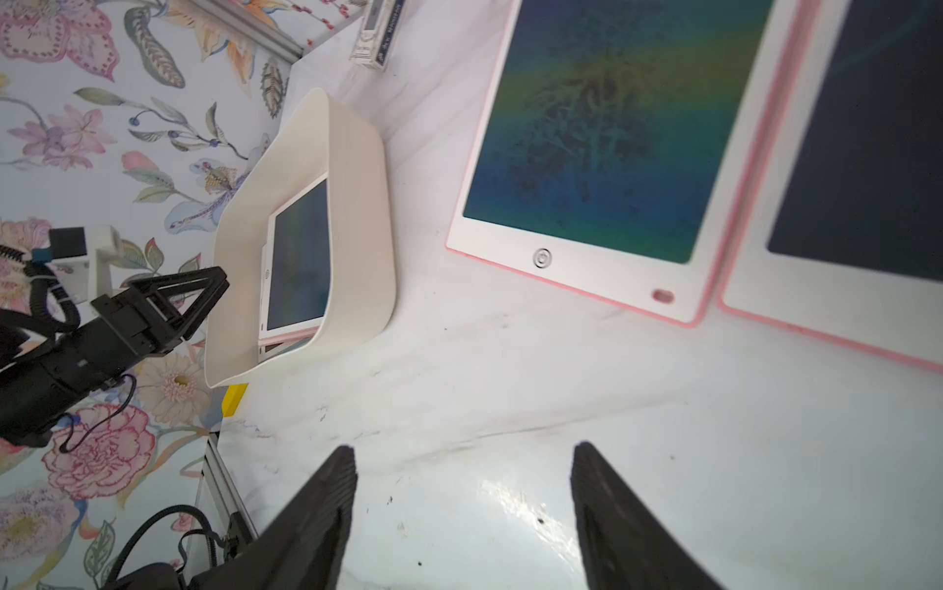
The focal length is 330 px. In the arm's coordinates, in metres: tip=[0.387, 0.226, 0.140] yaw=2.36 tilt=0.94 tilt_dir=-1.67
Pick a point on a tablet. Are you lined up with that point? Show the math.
Tablet: at (630, 89)
Spot straight below the gripper: (607, 417)
Error right in the image: about 0.031 m
Error up in the image: about 0.182 m
Image right, in the arm's axes = (cos(yaw), sin(yaw)) = (cos(2.36), sin(2.36)) = (-0.710, 0.704)
Image up, in the arm's axes = (-sin(yaw), cos(yaw)) = (-0.704, -0.710)
Move = error right * image right + error up * image up = 0.031 * (-0.710, 0.704) + 0.182 * (-0.704, -0.710) = (-0.150, -0.107) m
New position = tip + move = (0.387, 0.226) + (-0.150, -0.107) = (0.237, 0.119) m
Distance to move = sqrt((-0.150)^2 + (-0.107)^2) = 0.184 m
Lined up (within 0.02 m)? 0.184 >= 0.02, so no
